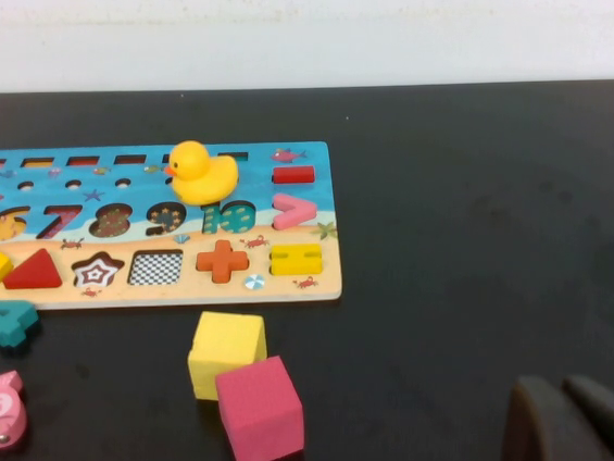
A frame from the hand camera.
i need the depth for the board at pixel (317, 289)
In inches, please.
16.1 inches
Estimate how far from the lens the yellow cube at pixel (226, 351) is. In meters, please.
0.333 meters
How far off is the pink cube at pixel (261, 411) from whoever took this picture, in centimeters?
30.4 centimeters
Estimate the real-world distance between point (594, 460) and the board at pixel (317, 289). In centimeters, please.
32.7 centimeters
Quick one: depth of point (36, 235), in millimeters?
448 millimeters
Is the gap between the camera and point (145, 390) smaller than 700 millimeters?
yes
